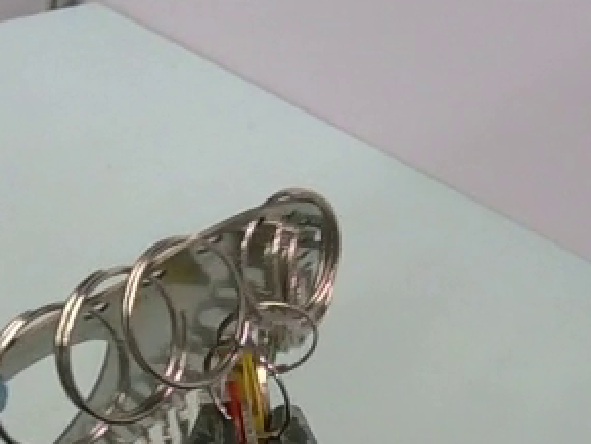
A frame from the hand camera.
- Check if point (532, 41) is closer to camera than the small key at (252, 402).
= No.
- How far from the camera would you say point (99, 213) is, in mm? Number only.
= 593
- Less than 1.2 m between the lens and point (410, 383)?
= Yes.
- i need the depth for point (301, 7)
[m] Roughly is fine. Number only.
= 0.80
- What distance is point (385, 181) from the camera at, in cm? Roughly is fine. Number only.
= 75
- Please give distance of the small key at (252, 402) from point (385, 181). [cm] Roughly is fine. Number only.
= 62
